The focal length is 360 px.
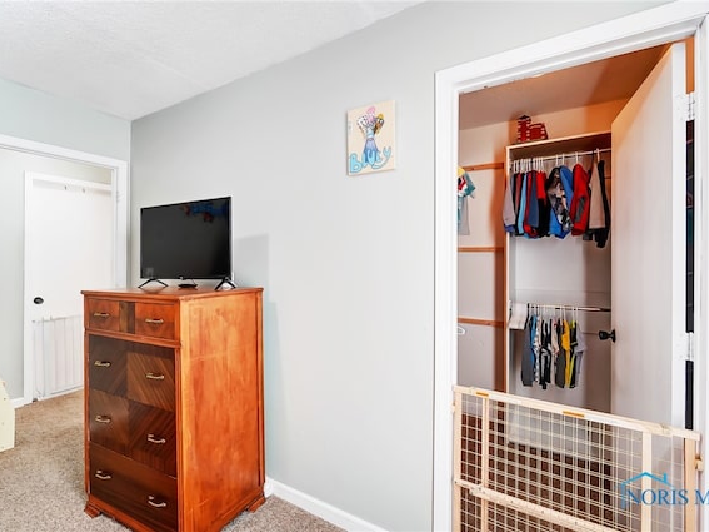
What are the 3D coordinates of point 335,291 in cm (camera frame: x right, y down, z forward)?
(-9, 13, 182)

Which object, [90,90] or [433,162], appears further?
[90,90]

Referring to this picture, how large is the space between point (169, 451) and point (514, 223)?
2.41 m

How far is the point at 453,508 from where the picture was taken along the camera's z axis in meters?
1.49

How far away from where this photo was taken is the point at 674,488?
3.90ft

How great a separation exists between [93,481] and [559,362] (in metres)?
2.85

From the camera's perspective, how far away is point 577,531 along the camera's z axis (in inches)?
50.0

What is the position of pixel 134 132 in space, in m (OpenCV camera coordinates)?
(-1.73, -1.05, 2.83)

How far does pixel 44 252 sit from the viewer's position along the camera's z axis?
3.39 m

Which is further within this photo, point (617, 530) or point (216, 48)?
point (216, 48)

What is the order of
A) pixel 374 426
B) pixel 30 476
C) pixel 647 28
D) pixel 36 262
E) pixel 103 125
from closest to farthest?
pixel 647 28 < pixel 374 426 < pixel 30 476 < pixel 103 125 < pixel 36 262

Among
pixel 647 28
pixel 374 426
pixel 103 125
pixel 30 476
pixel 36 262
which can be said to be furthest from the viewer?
pixel 36 262

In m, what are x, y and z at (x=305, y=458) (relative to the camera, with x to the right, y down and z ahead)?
(-0.26, 1.03, 1.93)

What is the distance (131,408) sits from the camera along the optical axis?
175 cm

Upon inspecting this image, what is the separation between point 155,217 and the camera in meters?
2.15

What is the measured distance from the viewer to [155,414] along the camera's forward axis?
1654mm

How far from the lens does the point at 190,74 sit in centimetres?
213

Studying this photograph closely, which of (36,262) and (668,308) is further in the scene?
(36,262)

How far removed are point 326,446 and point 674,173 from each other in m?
1.86

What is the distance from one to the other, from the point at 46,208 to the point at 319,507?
11.9 ft

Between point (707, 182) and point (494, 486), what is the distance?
51.4 inches

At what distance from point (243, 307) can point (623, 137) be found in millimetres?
2075

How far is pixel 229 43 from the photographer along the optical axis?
1.82 m
